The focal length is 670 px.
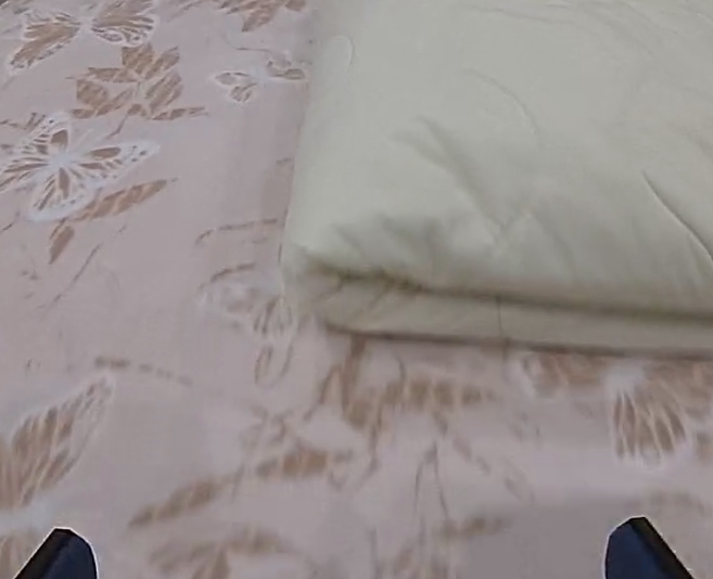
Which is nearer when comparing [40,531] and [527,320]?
[40,531]

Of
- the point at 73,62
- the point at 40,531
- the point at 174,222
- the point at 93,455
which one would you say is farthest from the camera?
the point at 73,62

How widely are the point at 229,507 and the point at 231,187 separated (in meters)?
0.197

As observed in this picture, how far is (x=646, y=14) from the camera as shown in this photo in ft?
0.953

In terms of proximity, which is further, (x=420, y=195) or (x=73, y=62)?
(x=73, y=62)

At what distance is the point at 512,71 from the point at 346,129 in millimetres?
75

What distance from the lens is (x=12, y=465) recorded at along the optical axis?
25.8cm

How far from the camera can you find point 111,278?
33.4cm

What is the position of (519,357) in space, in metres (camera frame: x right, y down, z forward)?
(0.074, 0.030, 0.297)

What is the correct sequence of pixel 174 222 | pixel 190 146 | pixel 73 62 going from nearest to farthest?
pixel 174 222
pixel 190 146
pixel 73 62

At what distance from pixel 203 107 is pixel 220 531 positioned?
0.296 metres

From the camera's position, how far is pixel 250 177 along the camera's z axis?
1.266 ft

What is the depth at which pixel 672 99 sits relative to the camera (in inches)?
9.92

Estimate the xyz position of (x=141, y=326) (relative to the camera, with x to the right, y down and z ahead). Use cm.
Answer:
(-10.4, 1.7, 31.2)

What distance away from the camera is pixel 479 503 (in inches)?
9.84

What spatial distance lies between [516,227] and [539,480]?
0.334 feet

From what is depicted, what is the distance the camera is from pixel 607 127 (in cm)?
24.7

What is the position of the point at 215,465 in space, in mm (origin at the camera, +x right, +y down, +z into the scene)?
(-58, 72, 263)

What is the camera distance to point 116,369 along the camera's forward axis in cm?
29.6

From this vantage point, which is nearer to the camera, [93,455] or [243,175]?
[93,455]

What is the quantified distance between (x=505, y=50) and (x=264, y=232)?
15.8 centimetres

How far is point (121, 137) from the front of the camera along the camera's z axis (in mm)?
418
